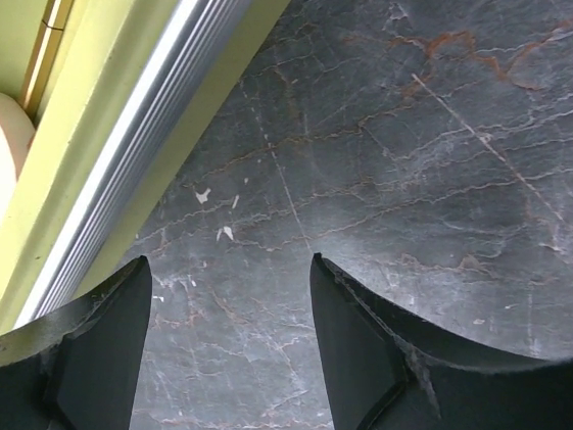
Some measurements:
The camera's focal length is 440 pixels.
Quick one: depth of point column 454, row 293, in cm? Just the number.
18.0

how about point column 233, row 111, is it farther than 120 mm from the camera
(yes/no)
Yes

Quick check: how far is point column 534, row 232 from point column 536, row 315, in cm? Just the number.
3.0

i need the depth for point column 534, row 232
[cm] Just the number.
16.4

